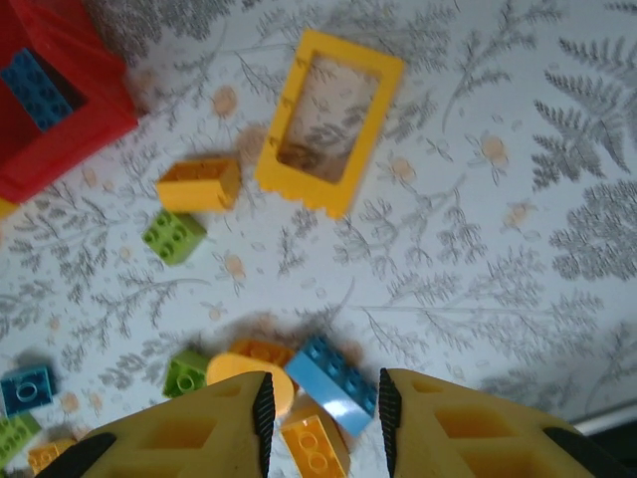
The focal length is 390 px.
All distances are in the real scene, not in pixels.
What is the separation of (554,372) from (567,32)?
0.691ft

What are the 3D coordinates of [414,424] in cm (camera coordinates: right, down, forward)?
(1.6, 3.1, 6.5)

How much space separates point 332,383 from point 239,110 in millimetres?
199

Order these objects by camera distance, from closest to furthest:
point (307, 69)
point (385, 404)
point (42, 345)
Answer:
point (385, 404)
point (307, 69)
point (42, 345)

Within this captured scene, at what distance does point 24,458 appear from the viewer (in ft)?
1.148

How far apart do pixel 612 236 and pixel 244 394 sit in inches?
9.89

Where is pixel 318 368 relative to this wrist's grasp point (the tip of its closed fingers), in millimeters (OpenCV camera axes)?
(-3, 48, 156)

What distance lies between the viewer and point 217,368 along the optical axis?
26.4 centimetres

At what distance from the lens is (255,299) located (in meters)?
0.288

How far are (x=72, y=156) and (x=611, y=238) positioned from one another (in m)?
0.361

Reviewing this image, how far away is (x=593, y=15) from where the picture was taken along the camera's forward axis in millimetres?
226

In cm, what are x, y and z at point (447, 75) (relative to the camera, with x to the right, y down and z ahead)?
(8.0, -10.4, 24.6)

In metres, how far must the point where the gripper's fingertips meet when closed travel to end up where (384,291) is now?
0.179

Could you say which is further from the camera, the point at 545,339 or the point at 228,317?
the point at 228,317

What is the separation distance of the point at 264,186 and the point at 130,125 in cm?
10.8

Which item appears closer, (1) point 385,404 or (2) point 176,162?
(1) point 385,404

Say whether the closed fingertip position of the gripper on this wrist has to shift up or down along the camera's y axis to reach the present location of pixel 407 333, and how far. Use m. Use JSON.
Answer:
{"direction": "down", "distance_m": 0.029}

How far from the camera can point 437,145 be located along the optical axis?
251 millimetres

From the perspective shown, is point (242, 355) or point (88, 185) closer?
point (242, 355)

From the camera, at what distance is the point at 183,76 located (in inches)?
11.22

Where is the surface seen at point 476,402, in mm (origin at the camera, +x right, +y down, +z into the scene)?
(28, 30, 71)

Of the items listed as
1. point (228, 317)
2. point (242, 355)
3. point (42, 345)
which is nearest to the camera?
point (242, 355)

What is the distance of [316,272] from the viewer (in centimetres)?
27.6

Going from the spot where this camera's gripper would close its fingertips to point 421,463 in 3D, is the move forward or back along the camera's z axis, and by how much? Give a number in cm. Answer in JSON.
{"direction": "back", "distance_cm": 3.3}

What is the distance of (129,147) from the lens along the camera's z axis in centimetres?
30.0

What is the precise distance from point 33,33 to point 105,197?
4.84 inches

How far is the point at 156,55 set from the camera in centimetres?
28.8
